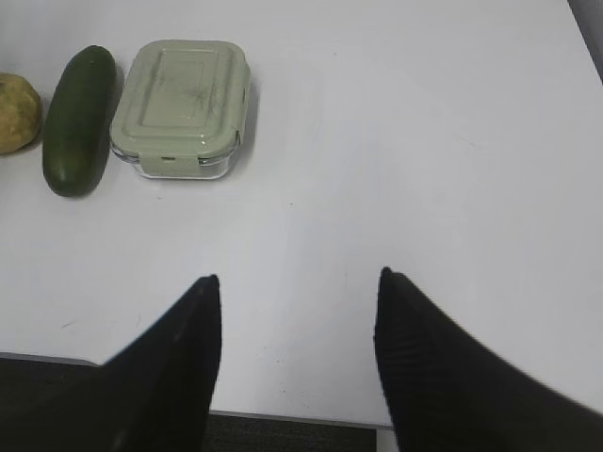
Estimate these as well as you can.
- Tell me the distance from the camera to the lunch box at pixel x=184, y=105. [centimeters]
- 38.3 cm
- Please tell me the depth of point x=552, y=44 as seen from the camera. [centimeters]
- 52.4 cm
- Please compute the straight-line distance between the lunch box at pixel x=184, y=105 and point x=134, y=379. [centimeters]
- 33.6 cm
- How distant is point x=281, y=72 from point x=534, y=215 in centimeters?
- 28.6 cm
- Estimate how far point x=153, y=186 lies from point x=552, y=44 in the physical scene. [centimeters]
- 45.9 cm
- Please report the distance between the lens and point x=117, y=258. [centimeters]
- 36.9 cm
